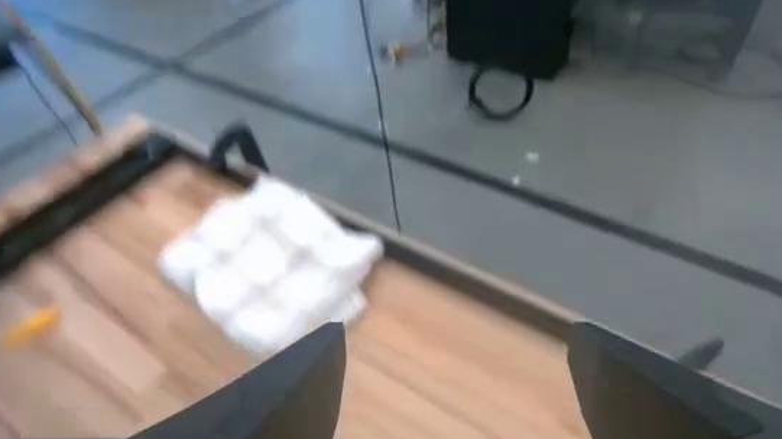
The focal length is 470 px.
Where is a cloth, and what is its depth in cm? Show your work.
Location: (271, 267)
Edge pixels: (220, 324), (326, 214)
Size in the image = sqrt((326 - 220)**2 + (324 - 214)**2) = 153 px
True size ~ 19.5 cm
Distance = focal length * true size / size in the image = 470 * 19.5 / 153 = 59.9 cm
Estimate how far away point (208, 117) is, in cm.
239.6
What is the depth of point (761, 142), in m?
1.99
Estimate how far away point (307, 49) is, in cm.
278.3
